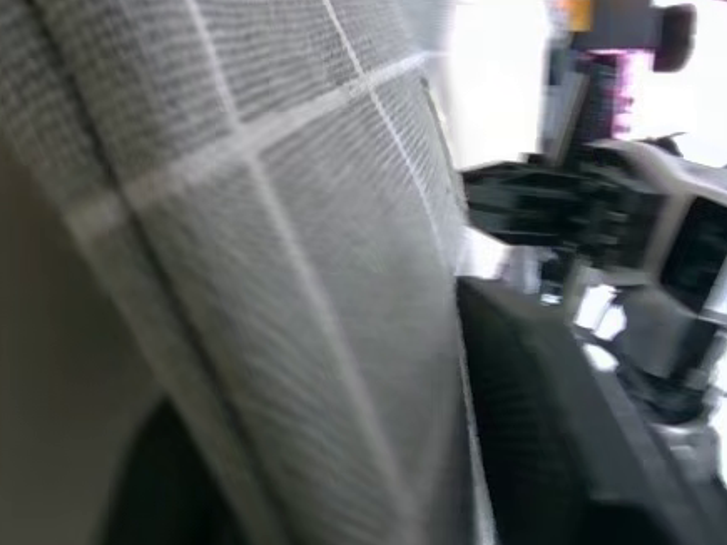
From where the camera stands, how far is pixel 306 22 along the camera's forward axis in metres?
0.081

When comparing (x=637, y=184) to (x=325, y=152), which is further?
(x=637, y=184)

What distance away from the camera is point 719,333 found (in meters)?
0.268

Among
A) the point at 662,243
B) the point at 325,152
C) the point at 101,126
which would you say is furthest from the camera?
the point at 662,243

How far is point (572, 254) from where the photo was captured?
0.279 meters

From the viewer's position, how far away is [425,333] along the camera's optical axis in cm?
7.6

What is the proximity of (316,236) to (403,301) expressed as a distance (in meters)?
0.017

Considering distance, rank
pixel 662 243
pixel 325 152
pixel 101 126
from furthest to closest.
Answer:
1. pixel 662 243
2. pixel 325 152
3. pixel 101 126

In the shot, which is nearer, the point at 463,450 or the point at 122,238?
the point at 122,238

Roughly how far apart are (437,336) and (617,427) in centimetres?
2.3

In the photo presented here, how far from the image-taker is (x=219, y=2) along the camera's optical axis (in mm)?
61

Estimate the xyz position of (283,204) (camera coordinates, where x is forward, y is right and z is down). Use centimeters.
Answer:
(6.1, -0.7, -0.6)

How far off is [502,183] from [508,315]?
7.68 inches

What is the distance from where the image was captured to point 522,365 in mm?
70

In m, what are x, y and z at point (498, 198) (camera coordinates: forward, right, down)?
(0.264, 0.053, -0.030)

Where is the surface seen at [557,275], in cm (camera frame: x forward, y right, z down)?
(29.1, 8.3, 0.1)

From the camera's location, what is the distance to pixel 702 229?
9.86 inches

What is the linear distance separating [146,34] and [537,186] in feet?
0.755

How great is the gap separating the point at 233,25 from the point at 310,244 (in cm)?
2.3

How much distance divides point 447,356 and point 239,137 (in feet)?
0.119

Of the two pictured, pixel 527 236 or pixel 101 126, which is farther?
pixel 527 236

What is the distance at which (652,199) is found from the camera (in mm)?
261

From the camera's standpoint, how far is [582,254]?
277 millimetres
